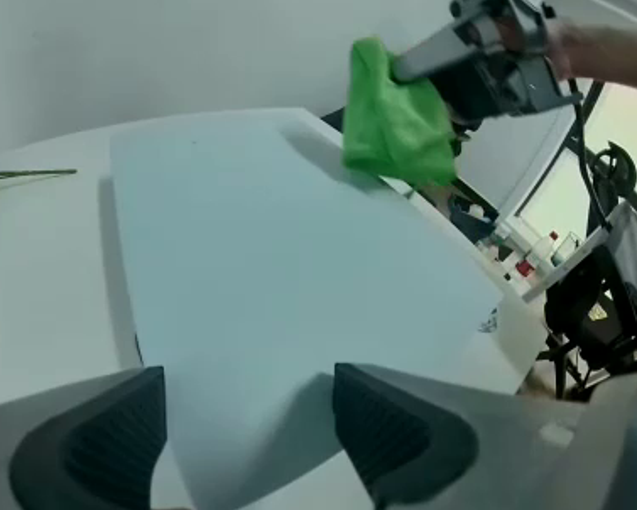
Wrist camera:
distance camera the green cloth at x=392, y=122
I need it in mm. 212 mm
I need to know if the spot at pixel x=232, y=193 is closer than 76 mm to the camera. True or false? false
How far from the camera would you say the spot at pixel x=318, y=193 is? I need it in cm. 17.1 cm
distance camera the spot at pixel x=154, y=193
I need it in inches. 5.0 in
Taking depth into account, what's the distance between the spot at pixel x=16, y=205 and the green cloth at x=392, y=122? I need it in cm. 42.5 cm
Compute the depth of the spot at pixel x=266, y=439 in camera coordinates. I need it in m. 0.090 m
